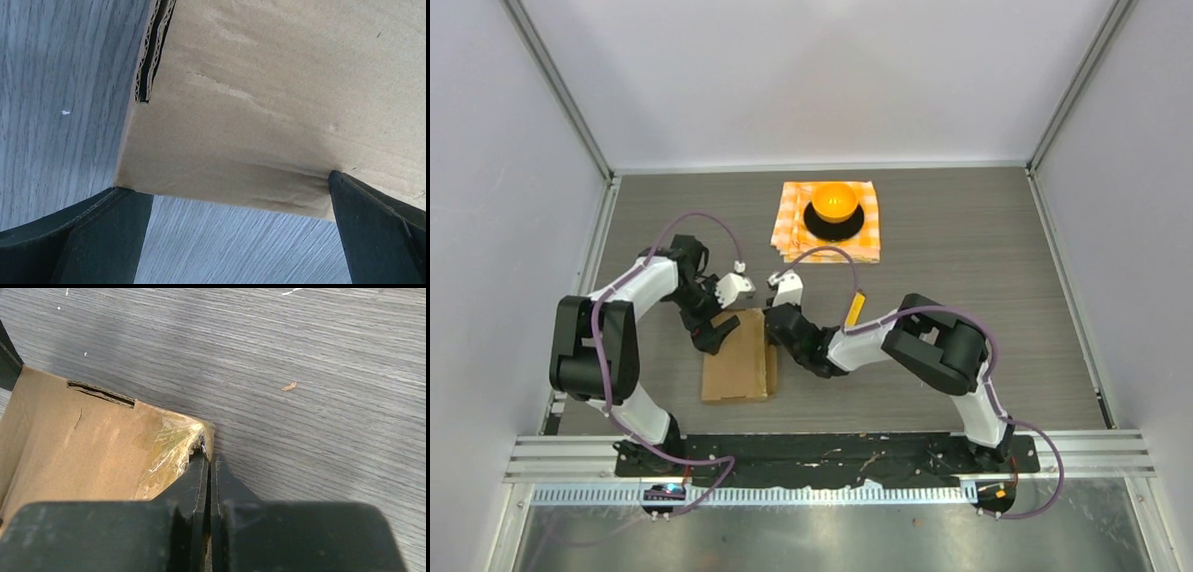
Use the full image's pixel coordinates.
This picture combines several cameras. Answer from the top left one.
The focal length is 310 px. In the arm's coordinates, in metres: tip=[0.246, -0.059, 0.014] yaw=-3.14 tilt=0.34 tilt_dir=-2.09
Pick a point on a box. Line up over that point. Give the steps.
Box: at (311, 76)
Going straight down, the gripper lands at: (242, 177)
Offset right in the image ≈ 0.025 m
Offset up in the image ≈ 0.054 m
Image right, in the arm's axes = (cos(yaw), sin(yaw)) = (cos(-3.14), sin(-3.14)) = (-1.000, -0.002)
Image up, in the arm's axes = (-sin(yaw), cos(yaw)) = (0.002, -1.000)
Move = offset right × image right + offset up × image up = 0.025 × (-1.000, -0.002) + 0.054 × (0.002, -1.000) = (-0.025, -0.054) m
New position = tip + move = (0.246, -0.059) + (-0.025, -0.054) = (0.221, -0.113) m
Length of the move = √((-0.025)² + (-0.054)²) = 0.060 m
Already lined up (within 0.02 m)? 0.060 ≥ 0.02, so no
